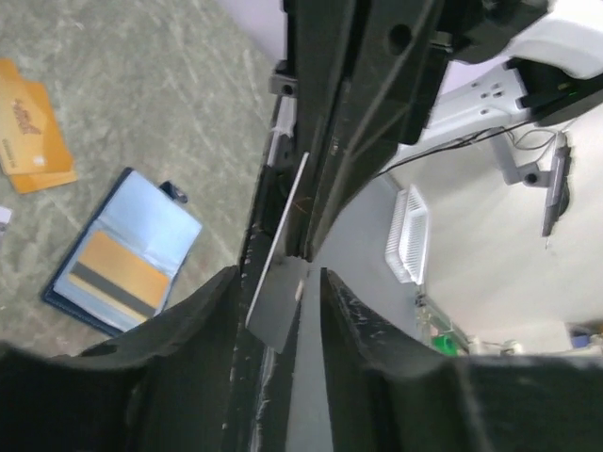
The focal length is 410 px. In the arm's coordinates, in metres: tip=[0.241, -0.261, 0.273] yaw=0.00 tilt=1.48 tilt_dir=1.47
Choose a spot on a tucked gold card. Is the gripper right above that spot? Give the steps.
Tucked gold card: at (112, 273)
Spot straight below the gripper: (25, 372)
Offset right in the picture ≈ 0.040 m
Offset up in the picture ≈ 0.091 m
Picture right, in the arm's axes = (cos(yaw), sin(yaw)) = (cos(0.00), sin(0.00)) = (1.000, 0.000)
Picture up, in the arm's axes = (-sin(yaw), cos(yaw)) = (0.000, 1.000)
Move = offset right × picture right + offset up × picture up = 0.040 × (1.000, 0.000) + 0.091 × (0.000, 1.000) = (0.040, 0.091) m
Target = tip + move = (0.241, -0.261) + (0.040, 0.091) = (0.281, -0.170) m
Distance to move = √(0.040² + 0.091²) = 0.099 m
Lined up (within 0.02 m)? 0.099 ≥ 0.02, so no
